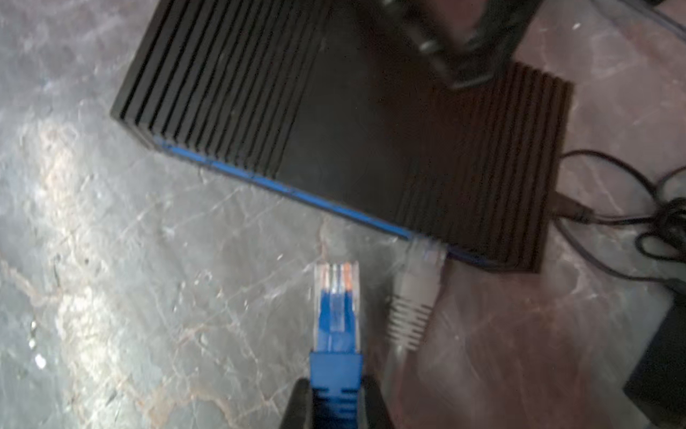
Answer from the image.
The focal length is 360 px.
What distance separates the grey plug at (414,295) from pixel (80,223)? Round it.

5 inches.

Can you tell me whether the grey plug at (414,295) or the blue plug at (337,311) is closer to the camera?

The blue plug.

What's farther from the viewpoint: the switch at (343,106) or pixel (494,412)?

Pixel (494,412).

